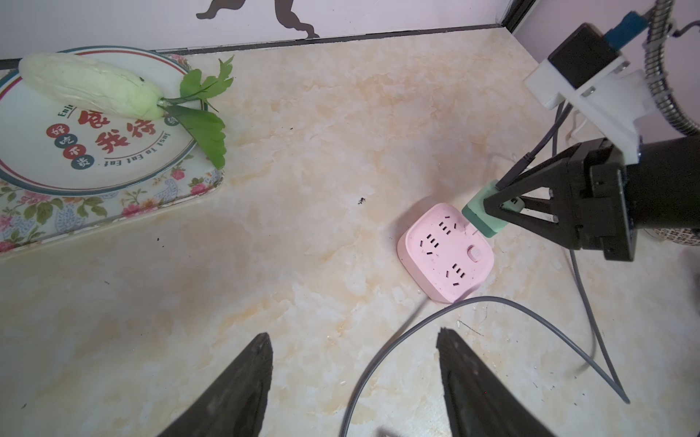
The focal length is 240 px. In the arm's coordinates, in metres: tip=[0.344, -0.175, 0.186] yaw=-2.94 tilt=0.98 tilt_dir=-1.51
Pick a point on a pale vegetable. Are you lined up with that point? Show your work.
Pale vegetable: pixel (81, 81)
Where the gripper would land, going straight down: (317, 349)
Offset right in the image ≈ -0.256 m
Offset up in the image ≈ 0.222 m
Image right, in the arm's axes = (cos(yaw), sin(yaw)) = (cos(-2.94), sin(-2.94)) = (-0.980, -0.200)
Image up, in the arm's axes = (-sin(yaw), cos(yaw)) = (0.200, -0.980)
Move = offset right * image right + offset up * image up = -0.256 * (-0.980, -0.200) + 0.222 * (0.200, -0.980) = (0.295, -0.166) m
Target = tip + move = (0.344, -0.175) + (0.295, -0.166) = (0.639, -0.341) m
Distance to move = sqrt(0.295^2 + (-0.166)^2) = 0.338 m
Lined up (within 0.02 m)? 0.338 >= 0.02, so no
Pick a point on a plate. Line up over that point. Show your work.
Plate: pixel (74, 152)
Where the gripper would land, going straight down: (317, 349)
Offset right in the image ≈ -0.267 m
Offset up in the image ≈ 0.171 m
Image right, in the arm's axes = (cos(yaw), sin(yaw)) = (cos(-2.94), sin(-2.94)) = (-0.980, -0.200)
Image up, in the arm's axes = (-sin(yaw), cos(yaw)) = (0.200, -0.980)
Move = offset right * image right + offset up * image up = -0.267 * (-0.980, -0.200) + 0.171 * (0.200, -0.980) = (0.296, -0.114) m
Target = tip + move = (0.344, -0.175) + (0.296, -0.114) = (0.640, -0.289) m
Distance to move = sqrt(0.296^2 + (-0.114)^2) = 0.317 m
Lined up before the move (within 0.02 m)? 0.317 >= 0.02, so no
